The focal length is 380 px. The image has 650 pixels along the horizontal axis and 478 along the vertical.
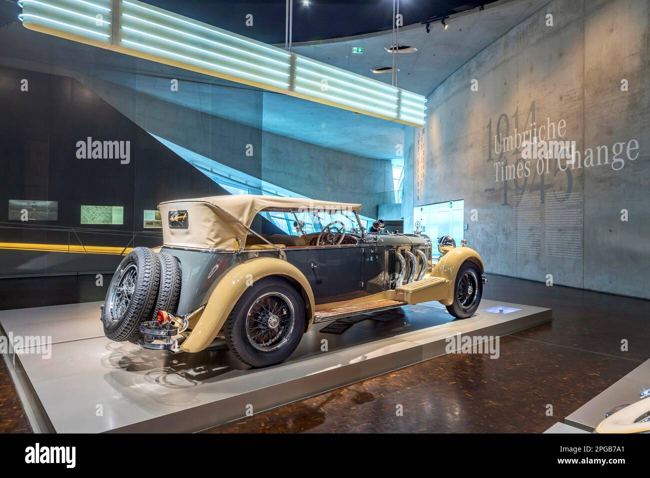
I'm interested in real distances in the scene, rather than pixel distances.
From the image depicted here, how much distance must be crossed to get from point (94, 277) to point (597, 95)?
12401mm

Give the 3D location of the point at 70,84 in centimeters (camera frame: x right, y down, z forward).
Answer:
(-682, -415, 1028)

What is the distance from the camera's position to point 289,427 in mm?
2430

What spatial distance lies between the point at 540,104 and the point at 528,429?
8771mm

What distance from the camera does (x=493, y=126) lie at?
35.1 feet

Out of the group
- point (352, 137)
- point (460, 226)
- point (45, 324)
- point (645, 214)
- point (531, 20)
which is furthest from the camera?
point (352, 137)

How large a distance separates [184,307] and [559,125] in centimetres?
890

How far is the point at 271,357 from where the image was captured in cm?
315

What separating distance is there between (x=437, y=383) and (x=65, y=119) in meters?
11.4

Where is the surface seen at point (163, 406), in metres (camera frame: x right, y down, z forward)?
(-1.00, 1.04, 2.37)

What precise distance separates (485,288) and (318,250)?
5.65 meters

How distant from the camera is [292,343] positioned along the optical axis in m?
3.27

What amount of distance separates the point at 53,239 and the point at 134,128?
12.2 ft

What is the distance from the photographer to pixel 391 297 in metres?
4.59

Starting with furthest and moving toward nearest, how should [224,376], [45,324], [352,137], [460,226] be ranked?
1. [352,137]
2. [460,226]
3. [45,324]
4. [224,376]

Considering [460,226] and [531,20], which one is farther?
[460,226]

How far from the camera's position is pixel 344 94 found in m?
5.09

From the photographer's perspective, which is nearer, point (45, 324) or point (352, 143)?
point (45, 324)

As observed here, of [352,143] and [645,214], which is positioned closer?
[645,214]

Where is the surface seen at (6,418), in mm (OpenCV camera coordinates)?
(-2121, 1193, 2551)

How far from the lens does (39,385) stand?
2.66m

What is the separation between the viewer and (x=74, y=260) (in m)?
10.4

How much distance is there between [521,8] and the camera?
29.6 ft
